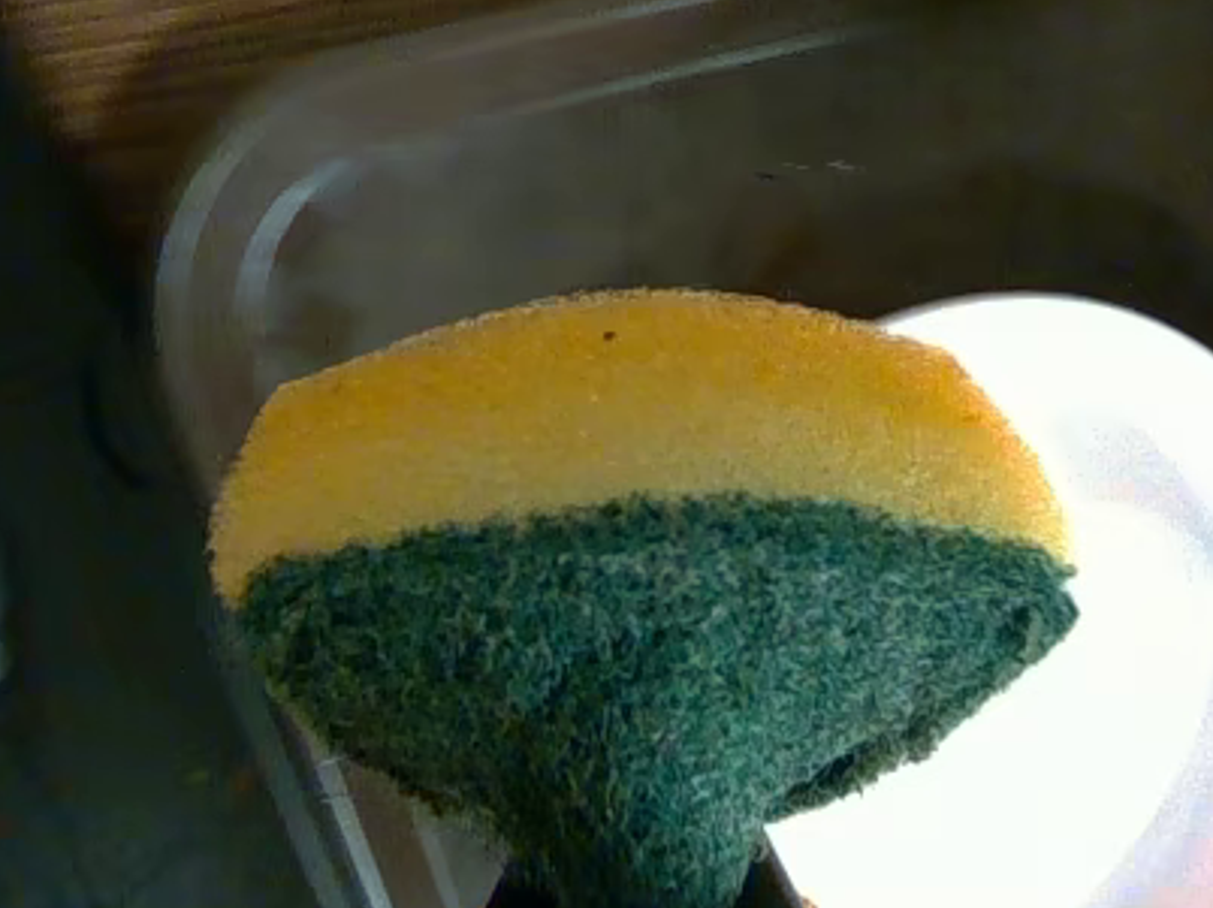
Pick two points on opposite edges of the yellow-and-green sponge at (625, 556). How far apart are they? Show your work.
Actual size ≈ 5.0 cm
Opposite edges: (389, 777), (872, 327)
Apparent size = √((872 - 389)² + (777 - 327)²) = 660 px
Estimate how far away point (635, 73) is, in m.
0.19
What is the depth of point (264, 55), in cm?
17.5
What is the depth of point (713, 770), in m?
0.07
